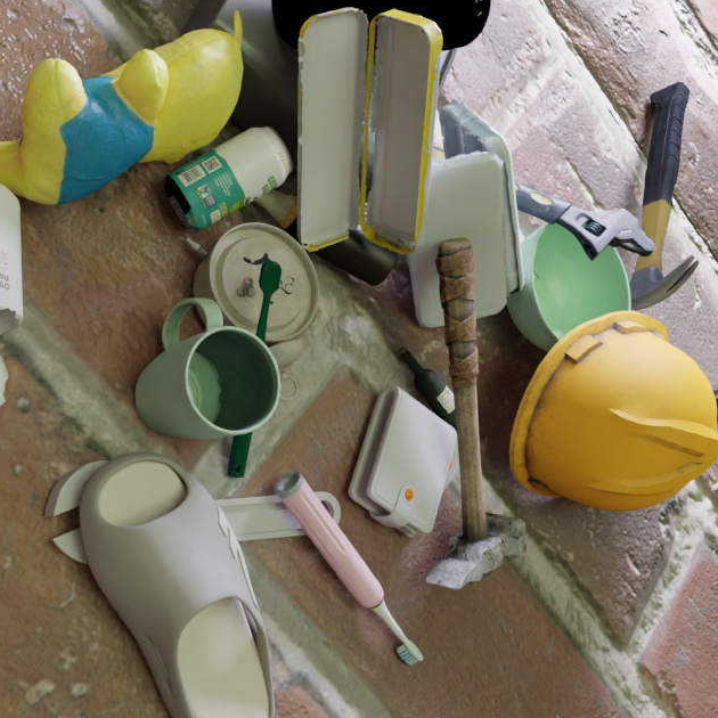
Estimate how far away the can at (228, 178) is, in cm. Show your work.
Endpoints: (174, 207), (285, 145)
Actual size ≈ 10.7 cm
Size in pixels = √((285 − 174)² + (207 − 145)²) = 127 px
Focal length ≈ 1050 px
Depth = focal length × actual size / size in pixels = 1050 × 10.7 / 127 = 88.5 cm
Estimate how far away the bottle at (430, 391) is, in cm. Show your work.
Endpoints: (399, 352), (455, 420)
Actual size ≈ 8.5 cm
Size in pixels = √((455 − 399)² + (420 − 352)²) = 88 px
Depth = focal length × actual size / size in pixels = 1050 × 8.5 / 88 = 101.4 cm
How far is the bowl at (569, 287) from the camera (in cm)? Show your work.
Endpoints: (507, 309), (618, 253)
Actual size ≈ 13.0 cm
Size in pixels = √((618 − 507)² + (309 − 253)²) = 124 px
Depth = focal length × actual size / size in pixels = 1050 × 13.0 / 124 = 110.1 cm
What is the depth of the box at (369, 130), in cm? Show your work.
Endpoints: (395, 9), (392, 252)
Actual size ≈ 20.0 cm
Size in pixels = √((395 − 392)² + (252 − 9)²) = 243 px
Depth = focal length × actual size / size in pixels = 1050 × 20.0 / 243 = 86.4 cm
